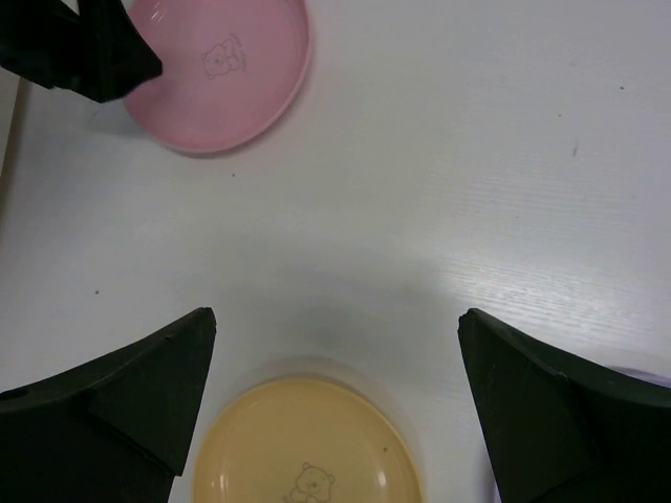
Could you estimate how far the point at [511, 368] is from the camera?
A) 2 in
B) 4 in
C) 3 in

B

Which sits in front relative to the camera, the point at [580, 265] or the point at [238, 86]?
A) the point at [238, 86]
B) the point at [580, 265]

B

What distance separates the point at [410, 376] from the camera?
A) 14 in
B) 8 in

A

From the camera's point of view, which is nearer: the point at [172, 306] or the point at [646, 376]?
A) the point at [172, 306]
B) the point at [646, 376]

B

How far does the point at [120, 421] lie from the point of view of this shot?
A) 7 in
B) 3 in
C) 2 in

B

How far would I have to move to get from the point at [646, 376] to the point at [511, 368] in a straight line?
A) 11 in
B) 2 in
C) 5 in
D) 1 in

A

